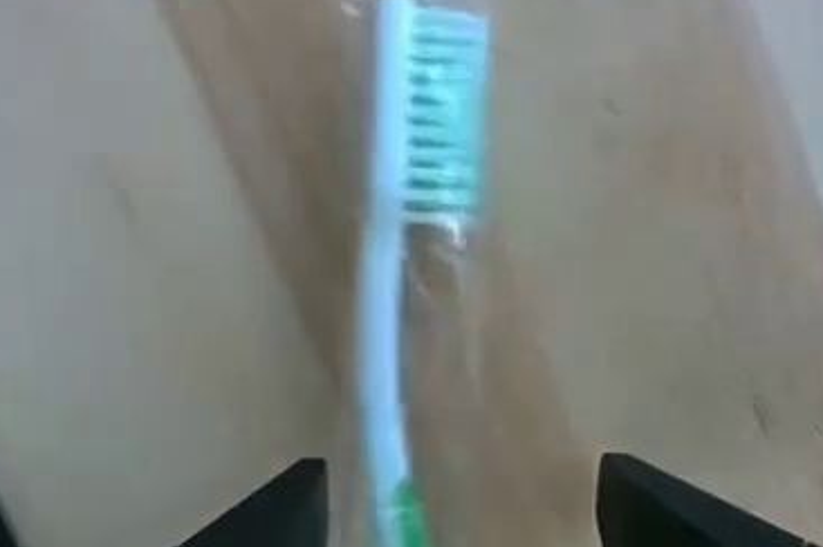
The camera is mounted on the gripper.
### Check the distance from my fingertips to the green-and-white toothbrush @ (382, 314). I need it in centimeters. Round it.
Roughly 3 centimeters.

